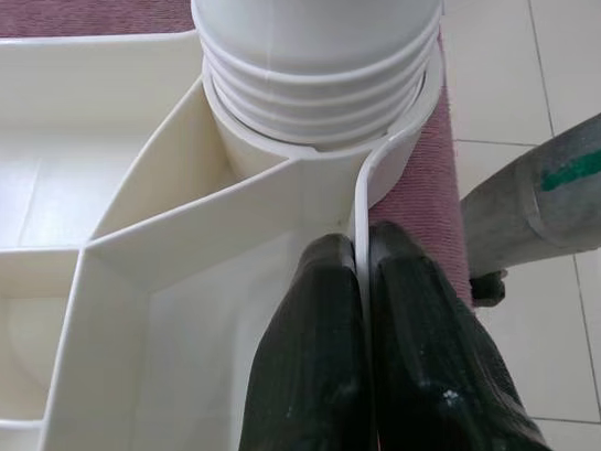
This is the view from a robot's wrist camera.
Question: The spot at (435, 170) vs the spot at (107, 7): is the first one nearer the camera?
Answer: Yes.

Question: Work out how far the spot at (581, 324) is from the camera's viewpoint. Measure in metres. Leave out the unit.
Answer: 0.823

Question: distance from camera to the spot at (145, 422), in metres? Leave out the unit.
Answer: 0.139

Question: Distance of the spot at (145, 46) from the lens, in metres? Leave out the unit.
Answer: 0.155

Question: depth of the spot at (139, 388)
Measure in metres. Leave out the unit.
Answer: 0.142

